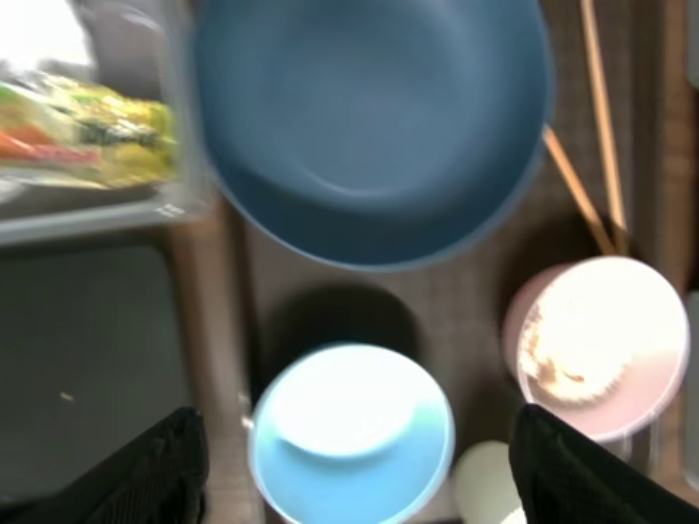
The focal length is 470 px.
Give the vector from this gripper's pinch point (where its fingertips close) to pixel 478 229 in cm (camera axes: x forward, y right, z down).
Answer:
(17.8, 7.5, -5.3)

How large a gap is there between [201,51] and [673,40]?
0.320 m

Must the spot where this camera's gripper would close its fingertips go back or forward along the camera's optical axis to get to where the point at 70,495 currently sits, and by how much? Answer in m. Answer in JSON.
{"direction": "back", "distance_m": 0.033}

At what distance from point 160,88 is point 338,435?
0.248m

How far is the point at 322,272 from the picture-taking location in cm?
31.0

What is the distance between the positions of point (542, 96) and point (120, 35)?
0.801 feet

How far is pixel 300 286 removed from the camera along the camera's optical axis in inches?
12.17

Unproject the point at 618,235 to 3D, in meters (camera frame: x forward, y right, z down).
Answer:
(0.336, 0.193, -0.019)

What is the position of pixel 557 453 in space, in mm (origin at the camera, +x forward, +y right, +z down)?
(73, 32, 30)

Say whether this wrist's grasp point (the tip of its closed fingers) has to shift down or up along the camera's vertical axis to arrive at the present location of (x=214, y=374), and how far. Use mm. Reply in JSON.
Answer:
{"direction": "down", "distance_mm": 39}

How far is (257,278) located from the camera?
30.4 cm

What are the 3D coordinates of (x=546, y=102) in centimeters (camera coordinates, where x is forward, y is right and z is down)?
(26.8, 11.3, -9.1)

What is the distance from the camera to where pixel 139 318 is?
296mm

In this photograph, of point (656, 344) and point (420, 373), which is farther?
point (656, 344)

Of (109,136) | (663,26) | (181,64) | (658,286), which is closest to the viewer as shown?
(181,64)

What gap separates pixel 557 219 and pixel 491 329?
0.091 m

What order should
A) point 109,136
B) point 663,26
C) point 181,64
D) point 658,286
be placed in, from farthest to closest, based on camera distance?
point 663,26
point 658,286
point 109,136
point 181,64

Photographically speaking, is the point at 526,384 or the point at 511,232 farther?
the point at 511,232

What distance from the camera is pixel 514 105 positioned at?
28.6 centimetres

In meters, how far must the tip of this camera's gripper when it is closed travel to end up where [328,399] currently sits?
0.232

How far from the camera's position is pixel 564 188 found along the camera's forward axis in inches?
12.95

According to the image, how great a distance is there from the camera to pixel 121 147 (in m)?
0.260

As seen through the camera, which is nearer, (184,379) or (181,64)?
(181,64)

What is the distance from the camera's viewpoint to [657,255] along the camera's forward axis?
34.7 centimetres

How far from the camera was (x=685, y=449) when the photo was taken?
37.2 centimetres

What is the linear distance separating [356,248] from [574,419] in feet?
0.632

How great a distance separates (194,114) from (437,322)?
0.202 m
